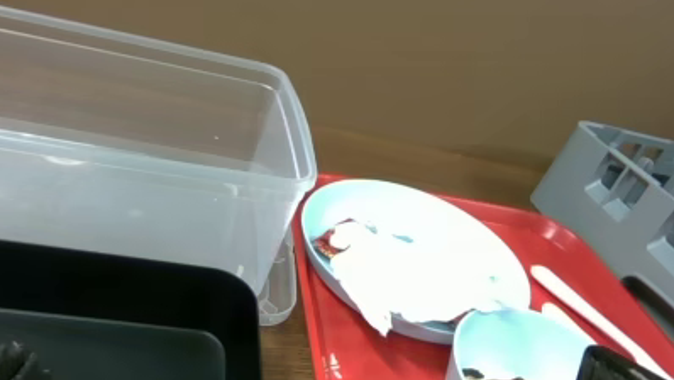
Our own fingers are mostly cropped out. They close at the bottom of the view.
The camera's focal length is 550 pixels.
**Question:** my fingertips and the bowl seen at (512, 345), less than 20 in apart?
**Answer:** yep

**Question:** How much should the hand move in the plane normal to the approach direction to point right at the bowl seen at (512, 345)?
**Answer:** right: 5.0 in, down: 7.0 in

